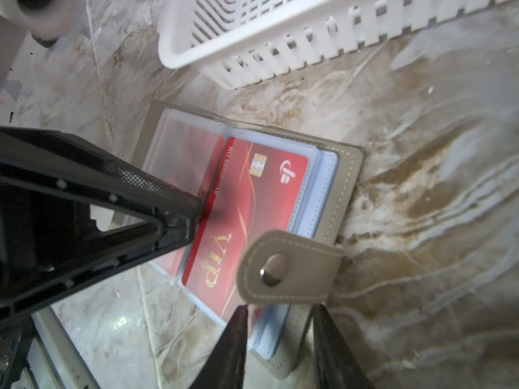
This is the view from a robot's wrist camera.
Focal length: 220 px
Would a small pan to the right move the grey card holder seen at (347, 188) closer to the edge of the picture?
no
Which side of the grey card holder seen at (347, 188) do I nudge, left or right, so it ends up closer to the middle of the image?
right
